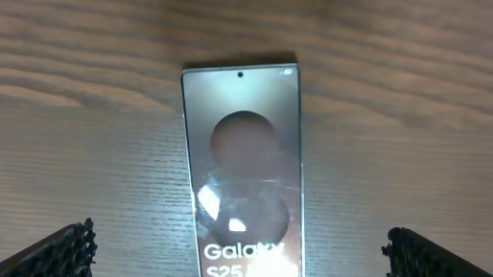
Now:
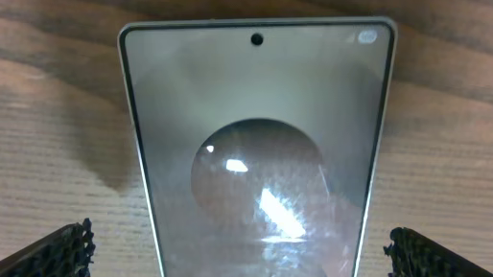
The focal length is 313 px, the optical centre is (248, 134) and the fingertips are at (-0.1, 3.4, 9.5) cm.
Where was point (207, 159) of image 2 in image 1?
[217, 134]
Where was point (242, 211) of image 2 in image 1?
[235, 163]
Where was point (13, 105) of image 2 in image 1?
[124, 111]
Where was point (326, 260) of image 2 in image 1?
[284, 194]
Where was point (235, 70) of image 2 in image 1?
[231, 89]
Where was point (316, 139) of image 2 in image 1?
[270, 120]
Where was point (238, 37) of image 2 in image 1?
[232, 74]
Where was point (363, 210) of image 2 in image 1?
[300, 161]
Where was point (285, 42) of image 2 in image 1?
[252, 75]
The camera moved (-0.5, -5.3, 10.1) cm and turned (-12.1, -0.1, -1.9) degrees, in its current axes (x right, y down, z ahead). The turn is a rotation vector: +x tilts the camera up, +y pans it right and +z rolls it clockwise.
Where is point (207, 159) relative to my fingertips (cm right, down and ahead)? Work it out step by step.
In image 1: (217, 134)
Lens distortion: small
With the camera's turn undone = (217, 134) rotated by (12.1, 0.1, 1.9) degrees = (218, 66)
Shift in y = 66 - 159 = -93 px
Pixels from centre = 66 - 134 = -68 px
Depth = (focal length * move down - pixels from centre * move ahead) / shift = (313 * (-5.3) - (-68) * 10.1) / (-93) = (-1658.9 - (-686.8)) / (-93) = -972.1 / (-93) = 10.5 cm
Right of the camera = (x - centre x) * depth / focal length = (207 - 248) * 10.5 / 313 = -1.4 cm
Down from the camera = (y - centre y) * depth / focal length = (159 - 134) * 10.5 / 313 = 0.8 cm
From the fingertips = (right, down, depth) - fingertips = (-1.4, 0.8, 10.5) - (-0.1, 3.4, 9.5) = (-1.3, -2.6, 1.0) cm
Would closing now pinch that exact spot? no
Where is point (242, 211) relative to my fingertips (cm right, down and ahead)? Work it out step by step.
In image 1: (235, 163)
Lens distortion: small
With the camera's turn undone = (235, 163) rotated by (12.1, 0.1, 1.9) degrees = (236, 96)
Shift in y = 96 - 211 = -115 px
Pixels from centre = 96 - 134 = -38 px
Depth = (focal length * move down - pixels from centre * move ahead) / shift = (313 * (-5.3) - (-38) * 10.1) / (-115) = (-1658.9 - (-383.8)) / (-115) = -1275.1 / (-115) = 11.1 cm
Right of the camera = (x - centre x) * depth / focal length = (242 - 248) * 11.1 / 313 = -0.2 cm
Down from the camera = (y - centre y) * depth / focal length = (211 - 134) * 11.1 / 313 = 2.7 cm
From the fingertips = (right, down, depth) - fingertips = (-0.2, 2.7, 11.1) - (-0.1, 3.4, 9.5) = (-0.1, -0.7, 1.6) cm
Would closing now pinch that exact spot? no
